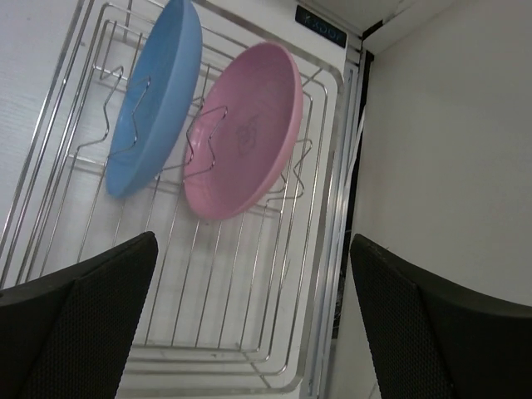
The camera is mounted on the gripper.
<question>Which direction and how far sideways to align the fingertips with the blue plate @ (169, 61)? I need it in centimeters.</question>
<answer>6.7 cm to the left</answer>
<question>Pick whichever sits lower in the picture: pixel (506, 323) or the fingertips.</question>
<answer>pixel (506, 323)</answer>
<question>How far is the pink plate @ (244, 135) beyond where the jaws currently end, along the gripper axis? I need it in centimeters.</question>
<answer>about 20.9 cm</answer>
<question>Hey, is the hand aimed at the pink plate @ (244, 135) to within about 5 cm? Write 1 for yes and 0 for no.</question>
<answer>0</answer>
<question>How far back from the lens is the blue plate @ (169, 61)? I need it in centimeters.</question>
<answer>about 23.9 cm</answer>
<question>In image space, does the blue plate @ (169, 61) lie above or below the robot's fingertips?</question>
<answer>above</answer>
